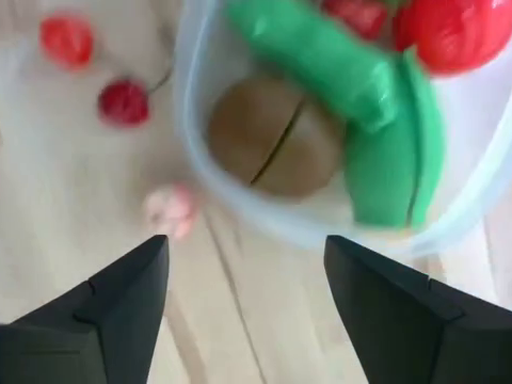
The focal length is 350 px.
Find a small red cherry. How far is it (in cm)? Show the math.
Pixel: (124, 97)
Opposite edges: (98, 102), (147, 102)
Apparent size = 147 - 98 = 49 px
True size ~ 2.4 cm
Depth = focal length * true size / apparent size = 350 * 2.4 / 49 = 17.1 cm
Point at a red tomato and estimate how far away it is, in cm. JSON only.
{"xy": [458, 31], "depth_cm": 15.2}
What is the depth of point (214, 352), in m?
0.215
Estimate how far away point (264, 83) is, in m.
0.154
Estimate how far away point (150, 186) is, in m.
0.191
